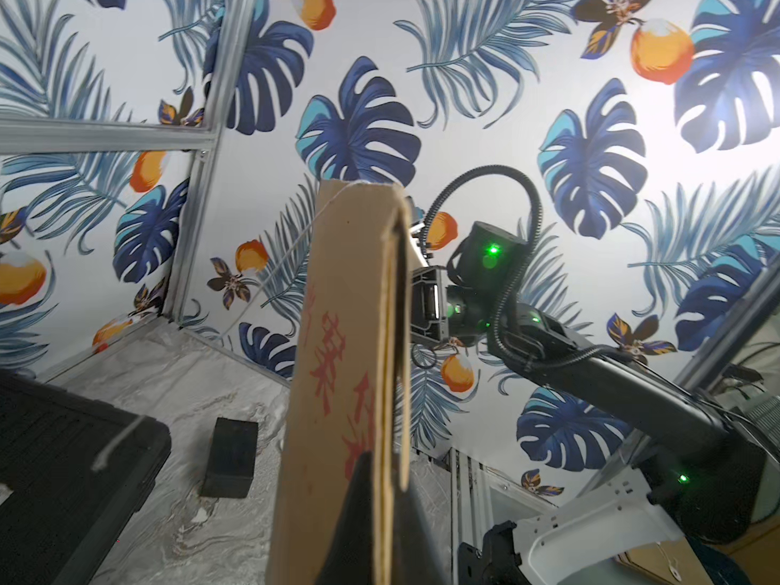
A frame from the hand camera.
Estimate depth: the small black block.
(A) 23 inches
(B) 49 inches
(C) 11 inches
(A) 23 inches

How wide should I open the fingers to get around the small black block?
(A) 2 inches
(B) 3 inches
(B) 3 inches

